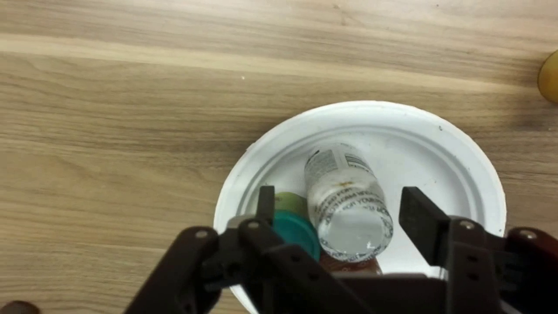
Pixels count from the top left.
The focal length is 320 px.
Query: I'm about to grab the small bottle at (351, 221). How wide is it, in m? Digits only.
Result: 0.044
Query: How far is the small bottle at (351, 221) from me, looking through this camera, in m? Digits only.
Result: 0.166
